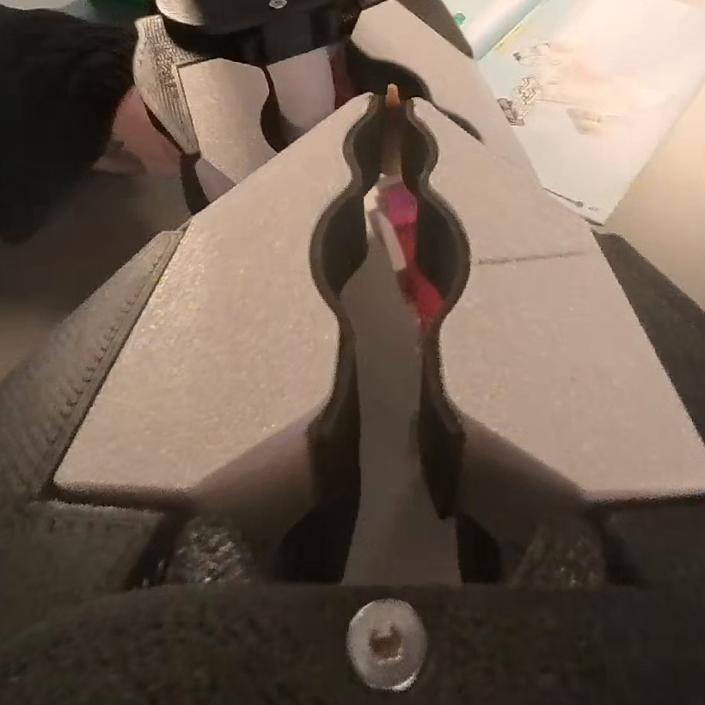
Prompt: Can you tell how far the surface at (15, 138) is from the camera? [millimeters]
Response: 333 millimeters

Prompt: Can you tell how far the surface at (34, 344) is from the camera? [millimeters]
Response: 330 millimeters

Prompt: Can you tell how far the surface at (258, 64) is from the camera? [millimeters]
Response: 214 millimeters

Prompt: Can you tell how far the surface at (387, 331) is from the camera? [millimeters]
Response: 283 millimeters

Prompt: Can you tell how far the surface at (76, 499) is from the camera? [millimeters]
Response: 72 millimeters

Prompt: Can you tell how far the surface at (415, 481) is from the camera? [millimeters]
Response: 247 millimeters

